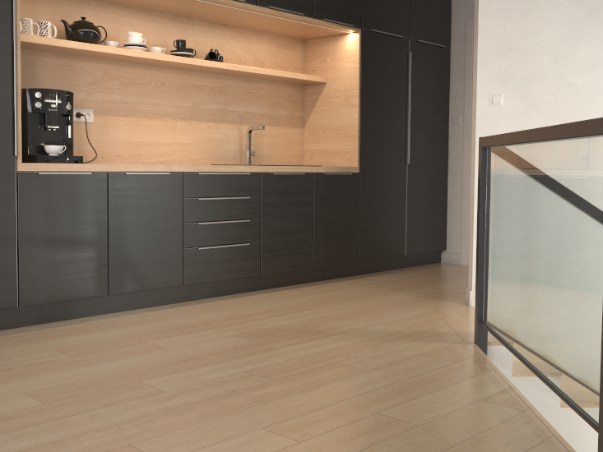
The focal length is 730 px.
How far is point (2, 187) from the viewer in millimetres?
3709

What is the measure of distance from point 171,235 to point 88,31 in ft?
4.24

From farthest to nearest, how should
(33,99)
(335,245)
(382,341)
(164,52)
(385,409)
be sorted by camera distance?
(335,245) → (164,52) → (33,99) → (382,341) → (385,409)

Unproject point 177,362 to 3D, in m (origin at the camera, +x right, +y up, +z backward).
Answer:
(-0.53, -0.59, -3.20)

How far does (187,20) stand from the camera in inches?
201

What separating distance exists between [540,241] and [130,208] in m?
2.45

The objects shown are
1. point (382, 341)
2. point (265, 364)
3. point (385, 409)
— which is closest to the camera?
point (385, 409)

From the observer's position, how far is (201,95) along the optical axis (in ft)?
17.2

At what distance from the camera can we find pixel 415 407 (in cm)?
260

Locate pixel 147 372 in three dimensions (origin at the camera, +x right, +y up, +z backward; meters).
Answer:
(-0.63, -0.60, -3.04)

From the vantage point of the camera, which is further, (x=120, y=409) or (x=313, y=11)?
(x=313, y=11)

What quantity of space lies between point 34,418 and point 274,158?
3.52 metres

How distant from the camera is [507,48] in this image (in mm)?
4334

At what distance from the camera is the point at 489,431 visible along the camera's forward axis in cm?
235

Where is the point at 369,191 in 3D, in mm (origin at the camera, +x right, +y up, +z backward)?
(535, 267, -5680)

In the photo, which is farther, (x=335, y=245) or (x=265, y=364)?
(x=335, y=245)

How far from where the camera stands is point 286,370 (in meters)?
3.07

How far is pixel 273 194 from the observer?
4976 millimetres

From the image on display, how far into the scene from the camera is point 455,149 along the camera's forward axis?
636cm

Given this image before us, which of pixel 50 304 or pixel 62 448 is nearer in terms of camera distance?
pixel 62 448

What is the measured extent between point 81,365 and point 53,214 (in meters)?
1.06

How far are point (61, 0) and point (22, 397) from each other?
2.68 meters

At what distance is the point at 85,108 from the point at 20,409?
97.5 inches
